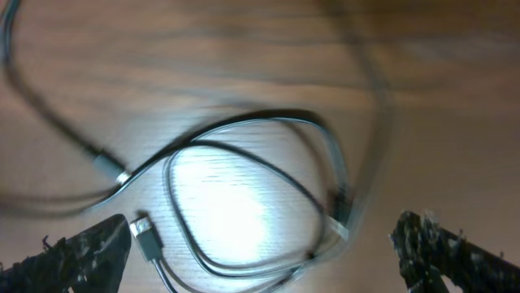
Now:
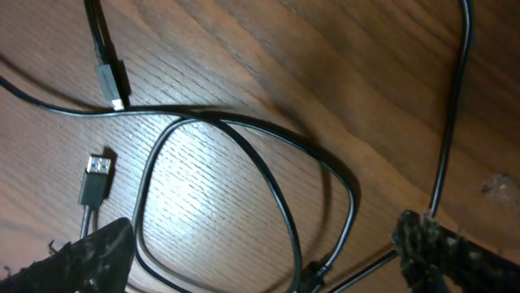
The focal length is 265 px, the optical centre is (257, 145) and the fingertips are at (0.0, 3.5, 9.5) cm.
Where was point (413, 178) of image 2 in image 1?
[352, 84]
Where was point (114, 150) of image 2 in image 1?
[144, 209]
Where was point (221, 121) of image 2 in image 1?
[197, 139]
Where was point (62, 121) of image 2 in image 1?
[98, 213]
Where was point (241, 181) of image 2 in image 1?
[239, 170]
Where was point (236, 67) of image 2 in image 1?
[180, 97]
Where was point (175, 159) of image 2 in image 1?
[187, 187]
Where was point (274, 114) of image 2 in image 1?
[228, 109]
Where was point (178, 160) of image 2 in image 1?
[189, 186]
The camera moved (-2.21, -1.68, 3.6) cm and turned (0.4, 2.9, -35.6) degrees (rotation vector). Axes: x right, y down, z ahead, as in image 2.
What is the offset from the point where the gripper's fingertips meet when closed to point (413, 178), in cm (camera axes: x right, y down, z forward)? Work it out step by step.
Same point in image 1: (352, 84)
Lens distortion: small
Without the rotation = (352, 84) rotated by (-0.4, -2.9, 35.6) degrees = (355, 148)
Shift in x = 355 - 413 = -58 px
Pixels from centre = 355 - 257 = 98 px
Depth = (focal length * move right - pixels from centre * move ahead) / shift = (265 * (-2.21) - 98 * 3.6) / (-58) = (-585.65 - 352.8) / (-58) = -938.45 / (-58) = 16.2 cm
Right of the camera ~ 9.7 cm
Down from the camera ~ 2.1 cm
Offset = (right, down, depth) - fingertips = (9.7, 2.1, 16.2) - (0.0, 3.5, 9.5) = (9.7, -1.4, 6.7) cm
Is that point where the fingertips would close? no
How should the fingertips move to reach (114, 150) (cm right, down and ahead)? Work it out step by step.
Same point in image 1: (144, 209)
Lens distortion: small
Without the rotation = (144, 209) rotated by (-0.4, -2.9, 35.6) degrees = (111, 129)
Shift in y = 129 - 150 = -21 px
Pixels from centre = 129 - 145 = -16 px
Depth = (focal length * move down - pixels from centre * move ahead) / shift = (265 * (-1.68) - (-16) * 3.6) / (-21) = (-445.2 - (-57.6)) / (-21) = -387.6 / (-21) = 18.5 cm
Right of the camera = (x - centre x) * depth / focal length = (114 - 257) * 18.5 / 265 = -10.0 cm
Down from the camera = (y - centre y) * depth / focal length = (150 - 145) * 18.5 / 265 = 0.3 cm
Offset = (right, down, depth) - fingertips = (-10.0, 0.3, 18.5) - (0.0, 3.5, 9.5) = (-10.0, -3.2, 9.0) cm
Is that point where the fingertips would close? no
